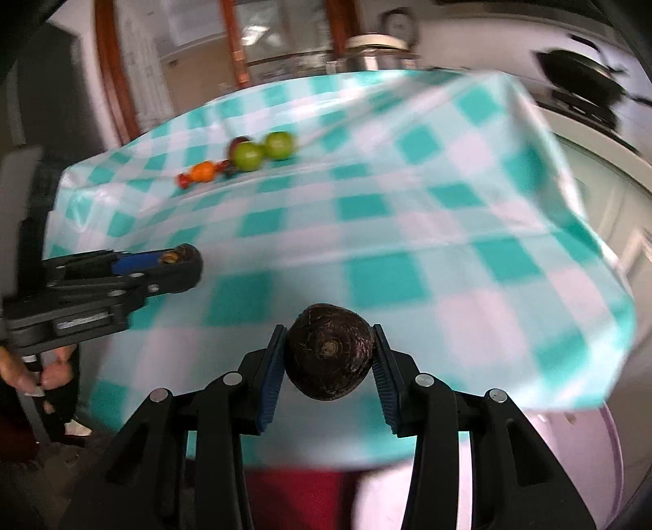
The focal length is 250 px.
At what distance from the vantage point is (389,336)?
148 millimetres

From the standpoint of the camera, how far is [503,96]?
20.8 cm

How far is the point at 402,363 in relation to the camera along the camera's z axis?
8.7 cm

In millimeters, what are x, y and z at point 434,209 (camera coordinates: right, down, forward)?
(114, -64, 241)

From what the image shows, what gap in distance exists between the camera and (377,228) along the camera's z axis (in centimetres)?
23.1

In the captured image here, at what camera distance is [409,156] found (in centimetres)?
31.6

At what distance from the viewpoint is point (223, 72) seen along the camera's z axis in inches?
82.05

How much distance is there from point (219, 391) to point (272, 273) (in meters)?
0.146

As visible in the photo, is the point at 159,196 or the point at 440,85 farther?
the point at 159,196

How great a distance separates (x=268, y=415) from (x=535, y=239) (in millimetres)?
263

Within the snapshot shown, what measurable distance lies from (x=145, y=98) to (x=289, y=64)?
126.6 cm

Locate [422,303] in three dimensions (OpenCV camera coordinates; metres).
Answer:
(0.066, 0.022, 0.162)

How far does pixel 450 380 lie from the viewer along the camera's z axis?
4.70 inches

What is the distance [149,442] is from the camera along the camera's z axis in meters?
0.042

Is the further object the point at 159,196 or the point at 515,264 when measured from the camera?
the point at 159,196

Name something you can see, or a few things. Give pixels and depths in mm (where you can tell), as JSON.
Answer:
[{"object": "orange fruit", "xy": [204, 171], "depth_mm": 436}, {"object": "black pan", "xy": [579, 78]}]

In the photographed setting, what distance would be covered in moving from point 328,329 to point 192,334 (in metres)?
0.128

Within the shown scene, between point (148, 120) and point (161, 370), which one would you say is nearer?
point (161, 370)
